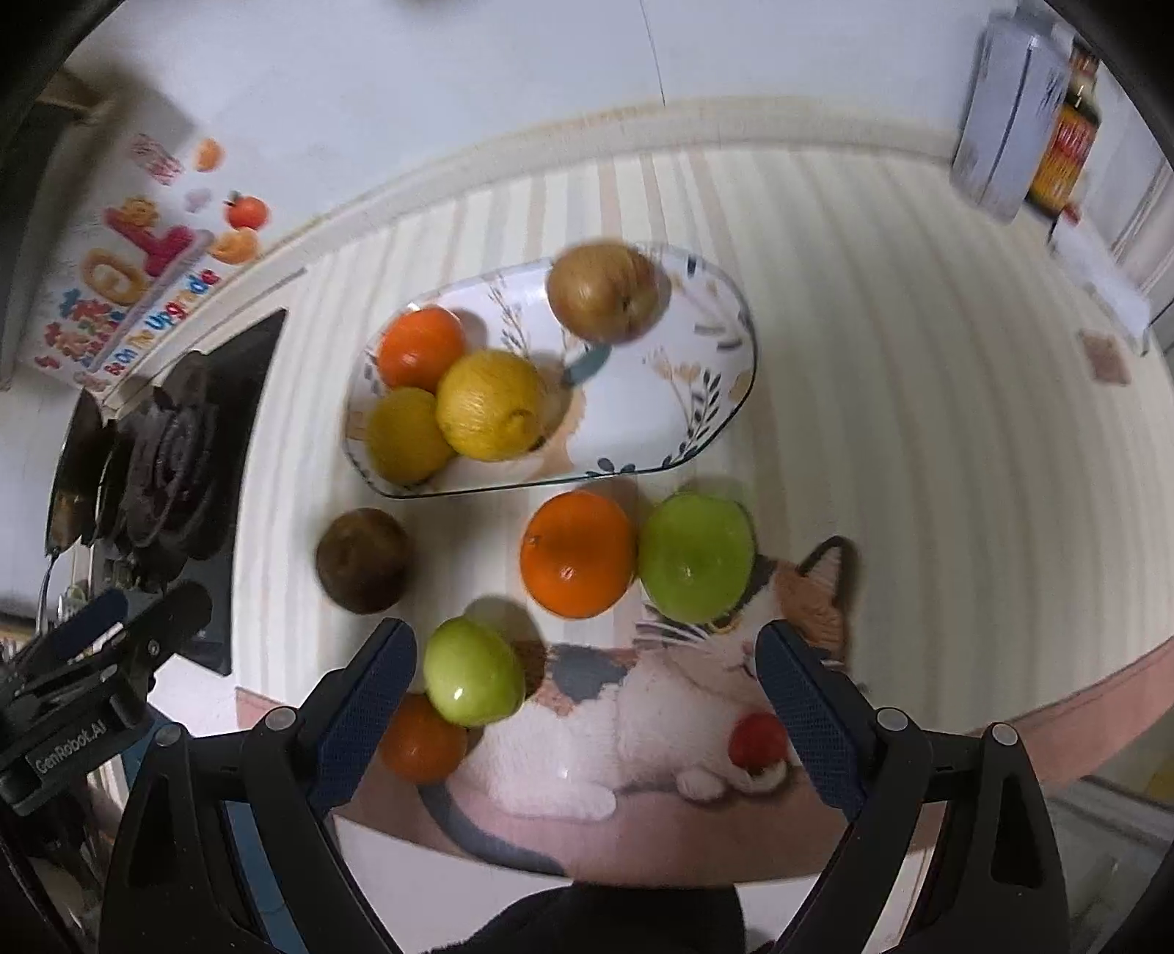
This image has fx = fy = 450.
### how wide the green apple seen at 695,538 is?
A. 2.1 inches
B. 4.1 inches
A.

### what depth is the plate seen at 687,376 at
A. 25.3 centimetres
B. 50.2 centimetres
A.

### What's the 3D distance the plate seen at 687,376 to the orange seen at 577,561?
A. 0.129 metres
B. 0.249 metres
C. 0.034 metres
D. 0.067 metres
A.

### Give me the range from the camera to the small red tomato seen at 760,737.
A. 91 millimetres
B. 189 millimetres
B.

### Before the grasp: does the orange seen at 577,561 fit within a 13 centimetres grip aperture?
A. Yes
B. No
A.

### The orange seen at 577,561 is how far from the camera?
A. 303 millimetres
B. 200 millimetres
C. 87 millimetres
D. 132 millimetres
B.

